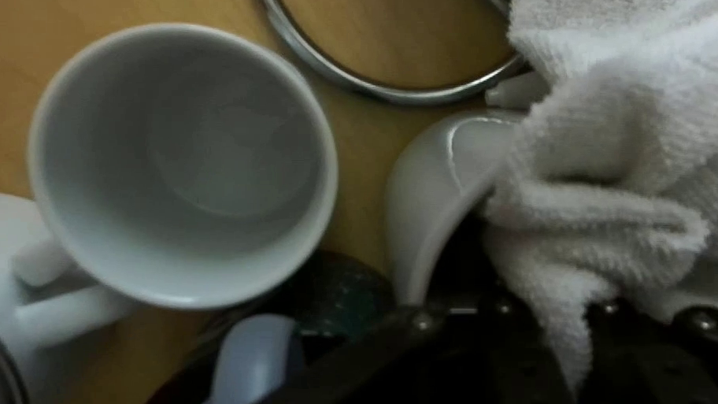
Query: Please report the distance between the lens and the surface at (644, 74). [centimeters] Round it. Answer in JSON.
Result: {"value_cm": 11}
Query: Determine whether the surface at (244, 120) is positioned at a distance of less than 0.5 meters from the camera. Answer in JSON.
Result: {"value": true}
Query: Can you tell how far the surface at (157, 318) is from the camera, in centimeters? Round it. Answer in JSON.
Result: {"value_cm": 25}
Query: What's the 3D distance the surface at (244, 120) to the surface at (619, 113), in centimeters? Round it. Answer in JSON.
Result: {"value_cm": 15}
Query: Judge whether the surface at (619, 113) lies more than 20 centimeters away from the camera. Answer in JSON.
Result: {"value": false}
